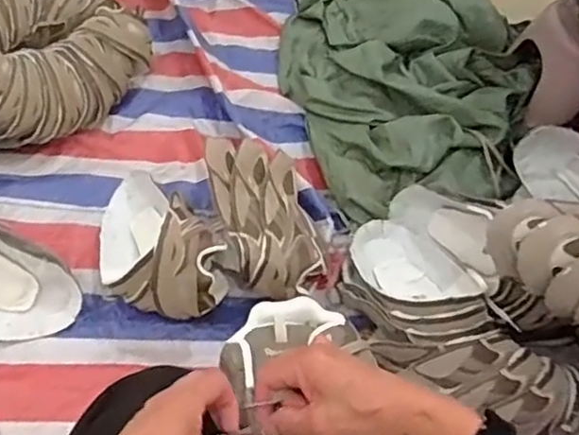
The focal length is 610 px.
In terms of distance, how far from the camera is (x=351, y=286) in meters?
0.96

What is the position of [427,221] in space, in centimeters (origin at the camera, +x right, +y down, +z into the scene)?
(22.3, 0.1, 105.6)

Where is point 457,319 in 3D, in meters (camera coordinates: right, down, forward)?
(0.219, 0.130, 0.870)

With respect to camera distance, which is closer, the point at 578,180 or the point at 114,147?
the point at 578,180

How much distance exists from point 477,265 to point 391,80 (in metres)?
0.40

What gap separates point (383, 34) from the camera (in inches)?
47.52

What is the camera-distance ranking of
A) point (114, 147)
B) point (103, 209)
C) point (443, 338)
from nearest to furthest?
point (443, 338)
point (103, 209)
point (114, 147)

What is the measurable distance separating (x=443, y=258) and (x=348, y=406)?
2.006 ft

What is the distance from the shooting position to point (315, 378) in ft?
1.52

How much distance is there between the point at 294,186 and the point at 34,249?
0.42 m

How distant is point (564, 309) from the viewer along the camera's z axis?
759mm

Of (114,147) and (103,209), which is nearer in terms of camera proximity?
(103,209)

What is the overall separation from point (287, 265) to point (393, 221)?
0.860ft

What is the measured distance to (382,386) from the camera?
17.91 inches

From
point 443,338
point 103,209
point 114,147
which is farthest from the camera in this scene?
point 114,147

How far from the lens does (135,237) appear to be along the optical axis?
39.58 inches

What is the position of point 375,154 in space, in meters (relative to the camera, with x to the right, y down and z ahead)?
(0.147, -0.116, 1.098)

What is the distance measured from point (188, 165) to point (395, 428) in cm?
76.1

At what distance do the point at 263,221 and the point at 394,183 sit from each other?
301mm

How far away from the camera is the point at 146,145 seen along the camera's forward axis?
1159mm

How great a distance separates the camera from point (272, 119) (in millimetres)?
1206

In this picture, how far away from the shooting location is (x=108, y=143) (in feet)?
3.75
